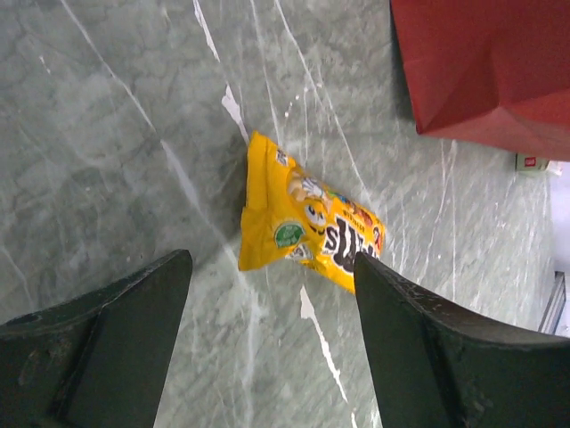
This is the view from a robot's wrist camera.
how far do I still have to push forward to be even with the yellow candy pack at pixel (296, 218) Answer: That'd be 1.9 centimeters.
